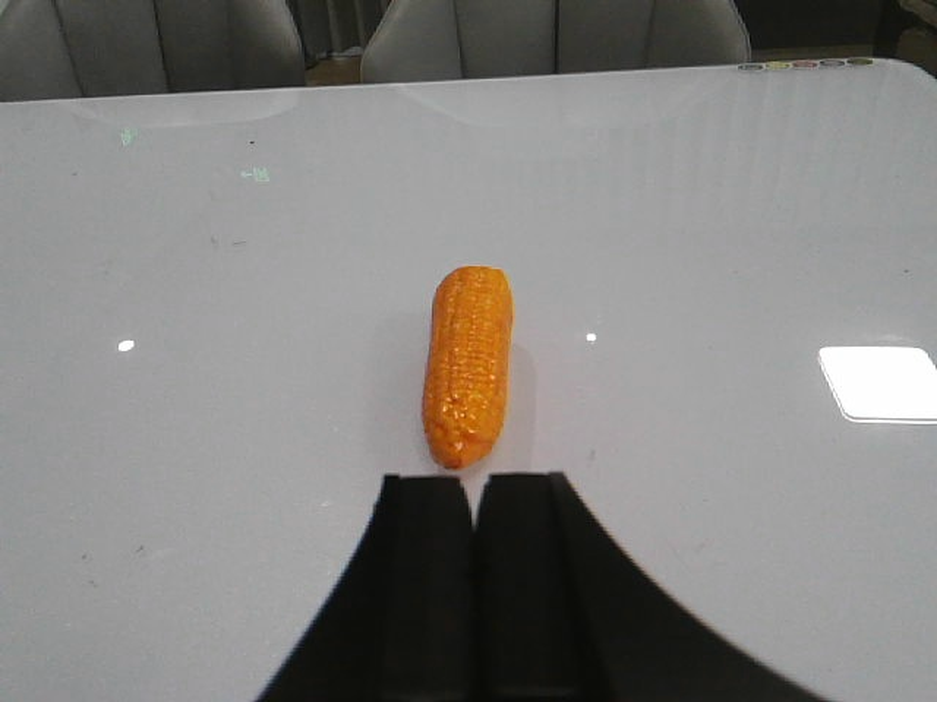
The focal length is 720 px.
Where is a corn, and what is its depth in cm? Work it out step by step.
Location: (473, 307)
Endpoints: (427, 363), (506, 370)
Size in pixels = sqrt((506 - 427)^2 + (370 - 363)^2) = 79 px
Real size ≈ 3.7 cm
Distance = focal length * real size / size in pixels = 720 * 3.7 / 79 = 33.7 cm
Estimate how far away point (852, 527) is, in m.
0.293
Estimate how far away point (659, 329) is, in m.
0.411
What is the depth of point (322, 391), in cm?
38.5
